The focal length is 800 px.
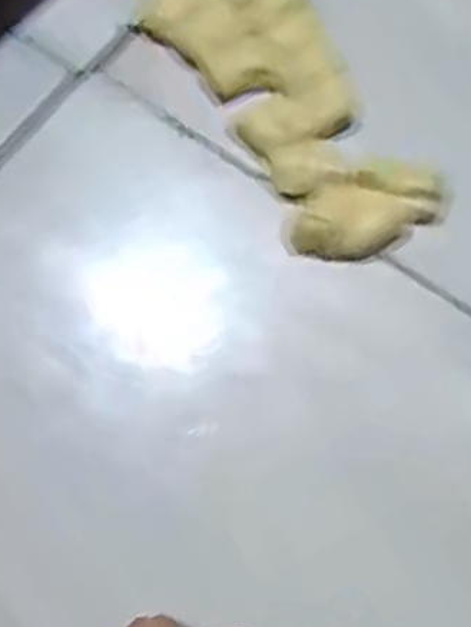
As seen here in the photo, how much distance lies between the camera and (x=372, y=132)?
70.5cm

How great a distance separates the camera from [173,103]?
0.567 m

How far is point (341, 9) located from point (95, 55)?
7.69 inches

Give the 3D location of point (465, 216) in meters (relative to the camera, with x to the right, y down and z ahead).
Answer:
(0.208, -0.088, 0.739)

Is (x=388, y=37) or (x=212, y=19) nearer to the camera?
(x=212, y=19)

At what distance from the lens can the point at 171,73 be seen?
574 millimetres

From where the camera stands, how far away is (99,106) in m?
0.541

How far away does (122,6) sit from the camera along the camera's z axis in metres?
0.579

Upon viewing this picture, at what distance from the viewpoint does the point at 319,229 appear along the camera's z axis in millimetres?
514

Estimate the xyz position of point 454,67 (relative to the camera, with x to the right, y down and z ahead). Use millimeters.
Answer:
(178, -201, 668)

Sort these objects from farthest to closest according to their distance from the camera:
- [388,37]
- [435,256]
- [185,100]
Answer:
[435,256] > [388,37] > [185,100]

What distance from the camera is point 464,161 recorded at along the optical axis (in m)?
0.716

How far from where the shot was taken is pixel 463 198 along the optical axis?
0.732m

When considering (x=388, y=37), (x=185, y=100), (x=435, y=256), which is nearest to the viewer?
(x=185, y=100)

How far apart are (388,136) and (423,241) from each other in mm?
107

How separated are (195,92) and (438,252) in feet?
0.997

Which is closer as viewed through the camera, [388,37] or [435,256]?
[388,37]

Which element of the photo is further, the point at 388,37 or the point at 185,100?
the point at 388,37

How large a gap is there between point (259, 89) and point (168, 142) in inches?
3.04

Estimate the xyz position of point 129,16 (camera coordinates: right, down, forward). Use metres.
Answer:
(-0.077, -0.215, 0.579)

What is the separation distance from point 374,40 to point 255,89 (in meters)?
0.139

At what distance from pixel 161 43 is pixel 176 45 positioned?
1.2cm

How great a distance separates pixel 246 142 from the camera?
55.9cm
